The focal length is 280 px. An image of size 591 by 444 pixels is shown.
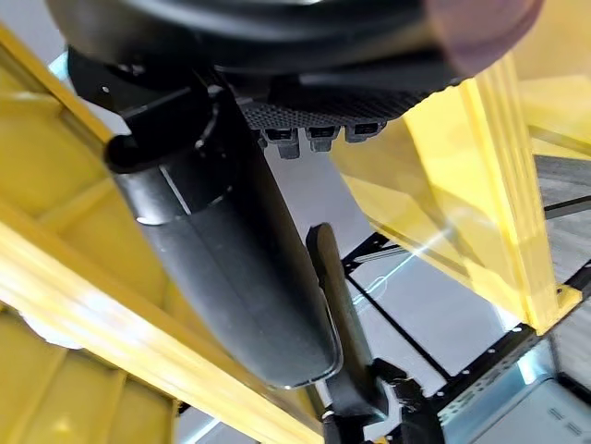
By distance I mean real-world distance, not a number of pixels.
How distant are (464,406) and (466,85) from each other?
0.612 m

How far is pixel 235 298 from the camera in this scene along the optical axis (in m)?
0.065

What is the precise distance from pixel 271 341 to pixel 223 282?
0.076 feet

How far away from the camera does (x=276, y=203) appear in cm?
6.3

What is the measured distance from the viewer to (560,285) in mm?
462

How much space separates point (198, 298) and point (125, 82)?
0.149 ft

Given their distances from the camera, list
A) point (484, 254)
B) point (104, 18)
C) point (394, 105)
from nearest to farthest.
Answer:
point (104, 18)
point (394, 105)
point (484, 254)

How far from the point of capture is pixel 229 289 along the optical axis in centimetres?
6.3

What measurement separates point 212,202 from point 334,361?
65 mm

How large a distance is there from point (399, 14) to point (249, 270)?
2.08 inches

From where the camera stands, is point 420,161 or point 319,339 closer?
point 319,339

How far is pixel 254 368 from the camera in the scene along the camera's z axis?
0.262 ft

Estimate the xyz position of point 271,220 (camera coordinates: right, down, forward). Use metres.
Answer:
(-0.005, -0.002, 0.062)

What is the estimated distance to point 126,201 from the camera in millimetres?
53

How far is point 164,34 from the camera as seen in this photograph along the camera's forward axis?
0.043 metres

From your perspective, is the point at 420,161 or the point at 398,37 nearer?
the point at 398,37

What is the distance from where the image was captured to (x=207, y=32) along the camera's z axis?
4.3 cm

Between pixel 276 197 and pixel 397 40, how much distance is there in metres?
0.036

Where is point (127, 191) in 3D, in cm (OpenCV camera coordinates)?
(-3.0, -0.7, 5.0)

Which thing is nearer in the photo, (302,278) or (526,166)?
(302,278)

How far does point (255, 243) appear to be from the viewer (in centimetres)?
6.0

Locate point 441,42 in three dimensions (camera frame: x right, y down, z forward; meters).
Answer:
(0.024, -0.031, 0.046)

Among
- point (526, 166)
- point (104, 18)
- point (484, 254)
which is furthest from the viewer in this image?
point (484, 254)
